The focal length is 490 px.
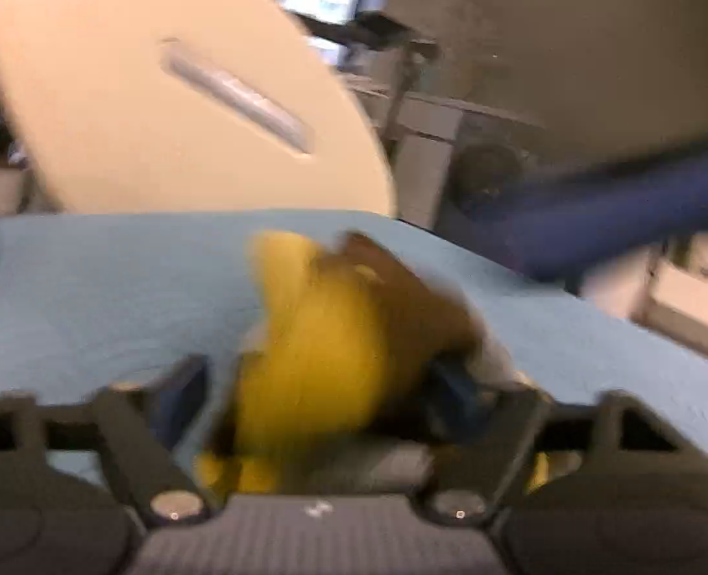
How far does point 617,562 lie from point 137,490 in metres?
0.068

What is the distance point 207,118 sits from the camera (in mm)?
790

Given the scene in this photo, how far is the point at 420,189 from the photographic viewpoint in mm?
2962

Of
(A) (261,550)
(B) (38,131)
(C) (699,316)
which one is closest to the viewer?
(A) (261,550)

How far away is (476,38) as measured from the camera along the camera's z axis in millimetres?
2824

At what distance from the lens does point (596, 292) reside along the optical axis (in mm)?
2055

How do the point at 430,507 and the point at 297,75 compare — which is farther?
the point at 297,75

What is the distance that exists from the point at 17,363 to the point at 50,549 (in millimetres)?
239

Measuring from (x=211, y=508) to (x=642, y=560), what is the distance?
6.0 centimetres

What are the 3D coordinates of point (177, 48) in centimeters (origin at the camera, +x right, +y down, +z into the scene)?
(-29.3, -40.1, 70.5)

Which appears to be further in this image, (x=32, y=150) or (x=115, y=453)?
(x=32, y=150)

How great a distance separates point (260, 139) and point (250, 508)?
2.900 ft

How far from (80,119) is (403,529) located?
0.781 meters

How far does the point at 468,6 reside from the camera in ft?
9.119

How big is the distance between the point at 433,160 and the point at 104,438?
116.88 inches

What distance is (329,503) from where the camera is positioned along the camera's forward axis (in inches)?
2.55

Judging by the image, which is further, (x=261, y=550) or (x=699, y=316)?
(x=699, y=316)

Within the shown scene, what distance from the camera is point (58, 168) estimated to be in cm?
64.4

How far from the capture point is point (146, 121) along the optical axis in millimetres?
715

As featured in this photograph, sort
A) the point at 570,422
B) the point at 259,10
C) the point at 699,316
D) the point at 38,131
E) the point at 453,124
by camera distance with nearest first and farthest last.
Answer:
the point at 570,422, the point at 38,131, the point at 259,10, the point at 699,316, the point at 453,124

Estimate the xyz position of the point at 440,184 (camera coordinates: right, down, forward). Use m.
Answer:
(0.531, -0.616, 2.862)

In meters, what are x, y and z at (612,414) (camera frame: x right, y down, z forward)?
(0.050, 0.025, 0.082)

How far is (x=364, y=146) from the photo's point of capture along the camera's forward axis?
105.7cm
